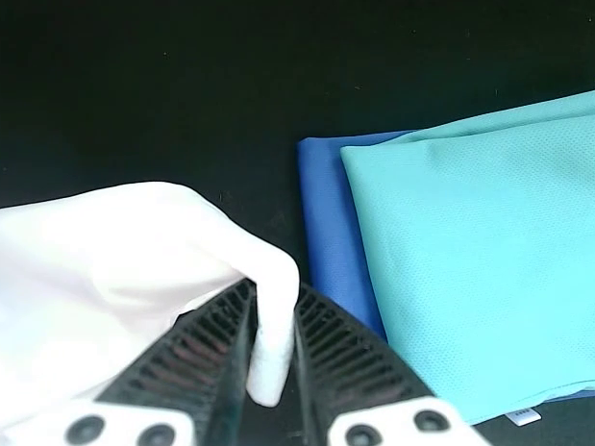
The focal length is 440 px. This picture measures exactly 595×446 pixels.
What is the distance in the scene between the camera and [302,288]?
0.129 meters

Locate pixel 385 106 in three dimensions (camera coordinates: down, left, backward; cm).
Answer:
(-6.9, -5.2, -26.0)

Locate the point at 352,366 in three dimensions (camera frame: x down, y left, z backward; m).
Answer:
(0.031, -0.012, -0.096)

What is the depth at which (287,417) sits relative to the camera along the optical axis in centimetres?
25.3

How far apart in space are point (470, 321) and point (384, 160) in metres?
0.089

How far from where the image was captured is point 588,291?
0.223 metres

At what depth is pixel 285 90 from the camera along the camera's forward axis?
0.262 metres

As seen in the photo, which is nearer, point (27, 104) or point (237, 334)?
point (237, 334)

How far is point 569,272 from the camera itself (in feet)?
0.728

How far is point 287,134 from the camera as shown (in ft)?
0.855

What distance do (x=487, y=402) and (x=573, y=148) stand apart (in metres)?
0.132

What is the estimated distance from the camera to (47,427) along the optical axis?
2.87 inches

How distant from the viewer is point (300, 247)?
0.257 meters

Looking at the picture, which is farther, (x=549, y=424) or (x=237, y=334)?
(x=549, y=424)

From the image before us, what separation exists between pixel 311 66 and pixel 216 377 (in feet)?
0.703

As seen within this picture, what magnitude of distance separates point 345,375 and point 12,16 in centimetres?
30.6

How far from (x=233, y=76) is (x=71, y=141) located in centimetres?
10.7

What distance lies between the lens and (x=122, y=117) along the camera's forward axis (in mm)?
264

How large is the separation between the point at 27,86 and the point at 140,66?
7.2 centimetres

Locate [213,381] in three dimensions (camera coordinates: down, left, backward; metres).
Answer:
(0.032, 0.017, -0.090)

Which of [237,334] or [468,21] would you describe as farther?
[468,21]
